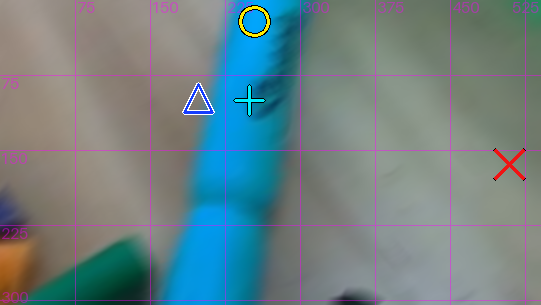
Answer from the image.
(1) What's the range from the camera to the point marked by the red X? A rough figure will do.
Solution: 13 cm
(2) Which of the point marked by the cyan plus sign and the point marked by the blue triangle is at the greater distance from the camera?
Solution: The point marked by the blue triangle
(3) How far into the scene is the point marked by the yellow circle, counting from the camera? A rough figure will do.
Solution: 13 cm
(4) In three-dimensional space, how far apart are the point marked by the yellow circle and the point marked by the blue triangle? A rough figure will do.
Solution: 2 cm
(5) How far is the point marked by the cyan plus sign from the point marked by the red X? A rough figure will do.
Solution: 5 cm
